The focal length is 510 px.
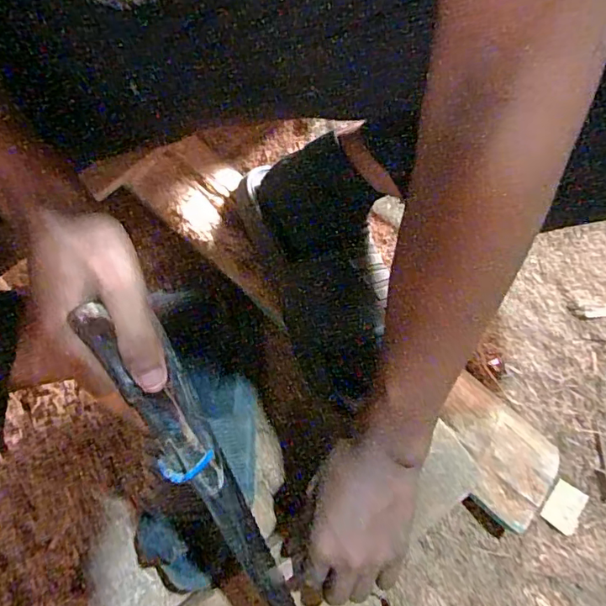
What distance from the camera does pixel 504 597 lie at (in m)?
0.483

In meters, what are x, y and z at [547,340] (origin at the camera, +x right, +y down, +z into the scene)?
(0.256, 0.039, 0.540)

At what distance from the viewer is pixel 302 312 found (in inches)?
18.42

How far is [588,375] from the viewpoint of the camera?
0.522 meters

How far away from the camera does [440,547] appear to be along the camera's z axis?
0.480 m

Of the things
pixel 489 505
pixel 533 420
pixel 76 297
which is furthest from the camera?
pixel 533 420

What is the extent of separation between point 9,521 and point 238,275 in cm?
32.4

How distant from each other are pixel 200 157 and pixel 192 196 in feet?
0.164

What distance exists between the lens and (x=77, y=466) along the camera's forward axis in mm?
508

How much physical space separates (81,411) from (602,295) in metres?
0.554

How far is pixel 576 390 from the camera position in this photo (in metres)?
0.522

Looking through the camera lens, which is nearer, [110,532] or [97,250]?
[97,250]

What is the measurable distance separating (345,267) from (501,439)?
0.219 meters

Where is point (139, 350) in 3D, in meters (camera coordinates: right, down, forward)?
(-0.086, 0.024, 0.270)

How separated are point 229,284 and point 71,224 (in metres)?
0.235

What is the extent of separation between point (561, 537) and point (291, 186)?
0.421 meters

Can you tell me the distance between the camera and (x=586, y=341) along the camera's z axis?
530mm

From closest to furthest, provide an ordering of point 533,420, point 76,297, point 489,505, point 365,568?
point 76,297 → point 365,568 → point 489,505 → point 533,420

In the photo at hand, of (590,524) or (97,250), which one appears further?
(590,524)

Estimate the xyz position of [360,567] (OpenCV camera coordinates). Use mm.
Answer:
(37, 171, 341)

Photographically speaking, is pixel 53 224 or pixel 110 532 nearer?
pixel 53 224

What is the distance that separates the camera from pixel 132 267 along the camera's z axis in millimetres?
268

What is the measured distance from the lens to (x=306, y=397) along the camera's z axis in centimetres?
45.3
